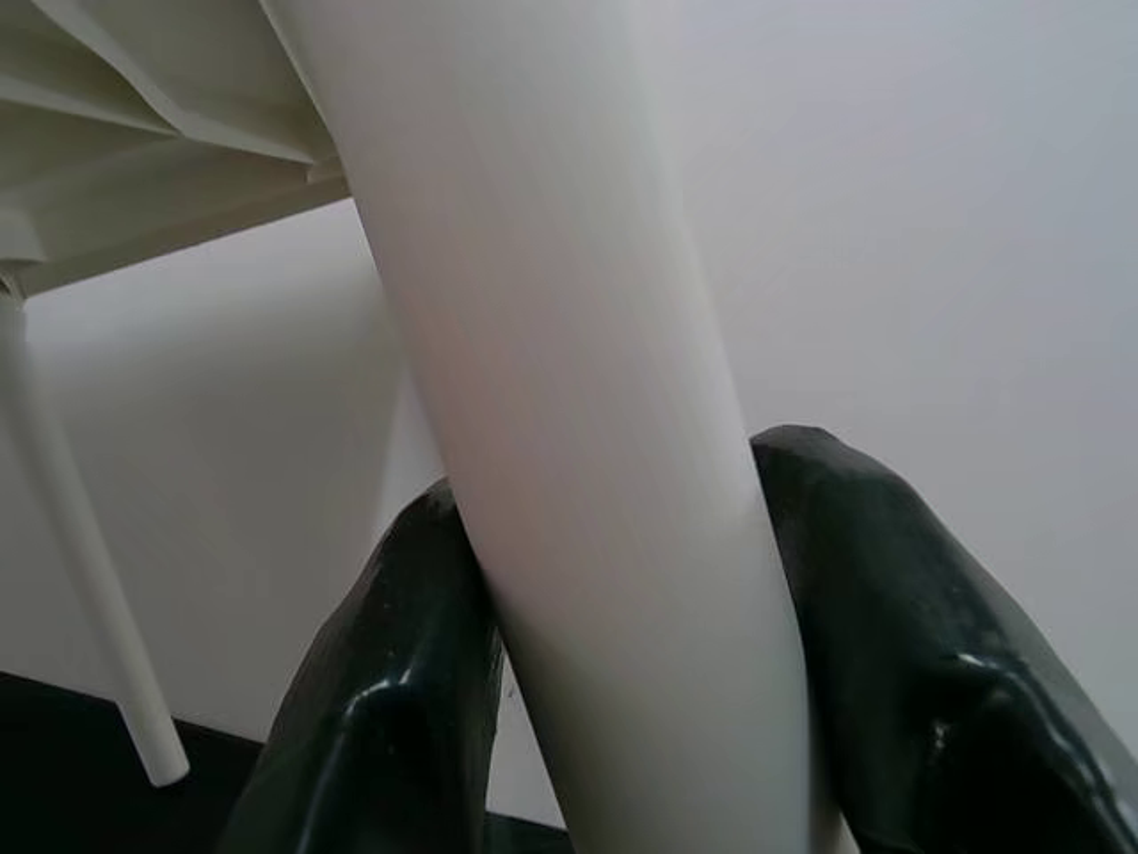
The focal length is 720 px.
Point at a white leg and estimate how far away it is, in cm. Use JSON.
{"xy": [491, 123], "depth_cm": 6.0}
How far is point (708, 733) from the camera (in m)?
0.07
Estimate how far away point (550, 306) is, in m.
0.06
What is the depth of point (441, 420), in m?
0.07
